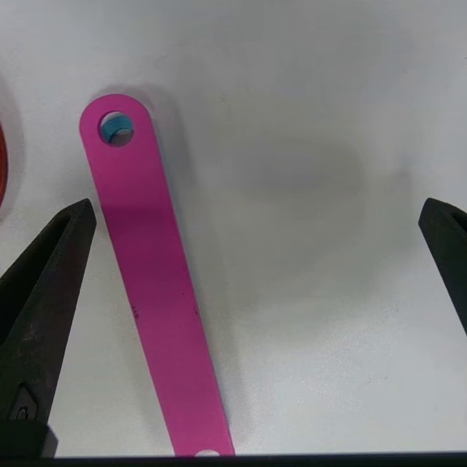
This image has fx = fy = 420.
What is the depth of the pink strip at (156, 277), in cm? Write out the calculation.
Physical size ~ 2.0 cm
Edge pixels: (125, 287), (188, 269)
Size in the image = sqrt((188 - 125)**2 + (287 - 269)**2) = 66 px
Depth = focal length * physical size / size in the image = 420 * 2.0 / 66 = 12.7 cm
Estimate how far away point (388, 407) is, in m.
0.16
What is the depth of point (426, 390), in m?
0.16
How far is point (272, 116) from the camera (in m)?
0.13
